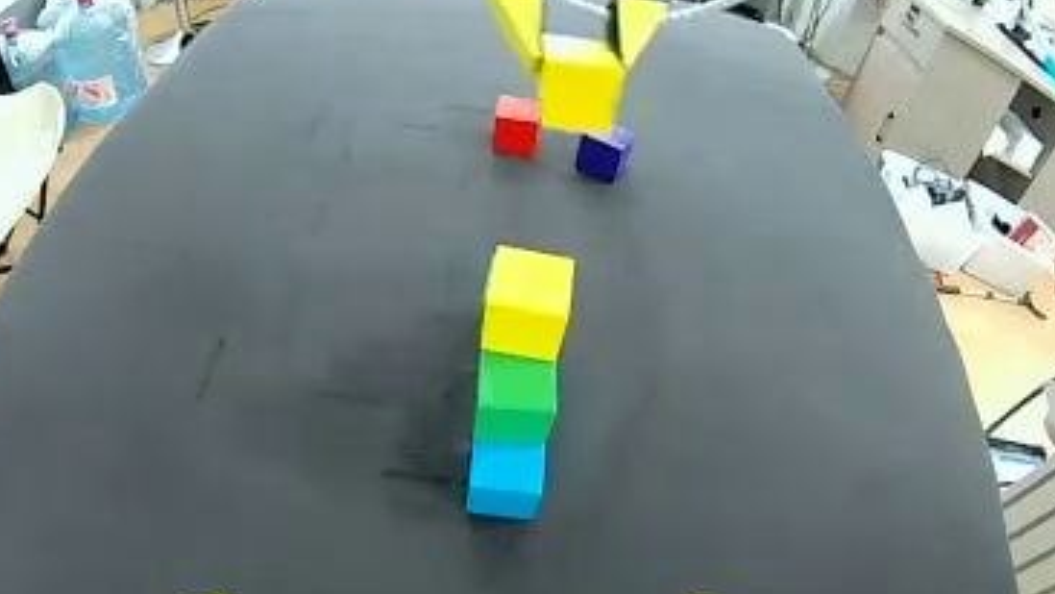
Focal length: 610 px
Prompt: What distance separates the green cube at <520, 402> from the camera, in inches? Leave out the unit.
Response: 9.1

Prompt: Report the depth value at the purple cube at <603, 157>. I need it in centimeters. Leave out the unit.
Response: 38.4

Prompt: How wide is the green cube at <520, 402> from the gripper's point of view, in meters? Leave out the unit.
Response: 0.030

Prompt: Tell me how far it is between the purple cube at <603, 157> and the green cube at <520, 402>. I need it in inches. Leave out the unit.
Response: 9.2

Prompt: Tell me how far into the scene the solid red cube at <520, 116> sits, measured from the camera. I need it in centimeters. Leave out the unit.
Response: 38.5

